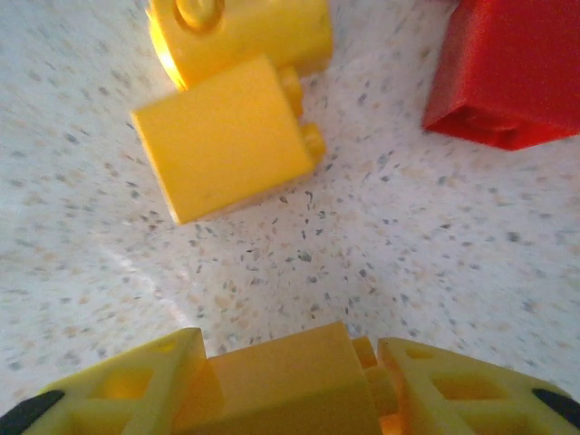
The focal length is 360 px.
Can you tell how far the yellow brick located at (272,373) is from the camera, in millimeters? Just the number. 75
Which has more distance from the camera: pixel (532,47) or pixel (367,98)? pixel (367,98)
The yellow brick located at (272,373) and pixel (532,47): distance, in millimeters? Just the number. 98
Is it more than 60 millimetres from the camera to pixel (389,36)? yes
Estimate depth: pixel (50,200). Measure in millimeters. Just the number. 123
How much distance separates the camera from pixel (352,30), in millimeters? Just the number. 117
At what distance from the camera does pixel (311,230) appear, in millimeters? Just the number. 121
need distance pixel (50,200) to pixel (352,30)
Measure in millimeters. Just the number. 119
